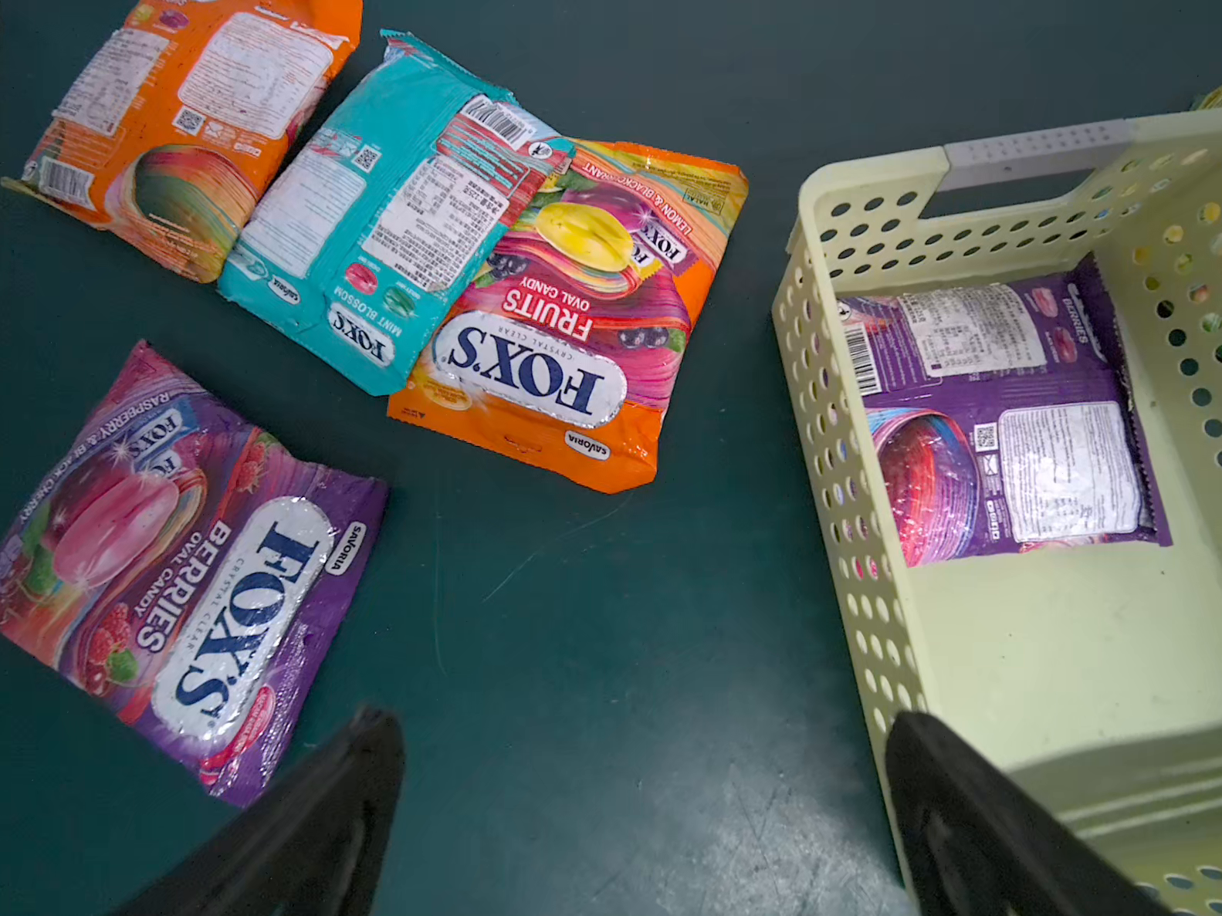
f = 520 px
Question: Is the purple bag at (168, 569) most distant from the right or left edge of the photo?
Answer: right

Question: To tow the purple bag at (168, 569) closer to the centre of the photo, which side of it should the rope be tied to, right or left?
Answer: right

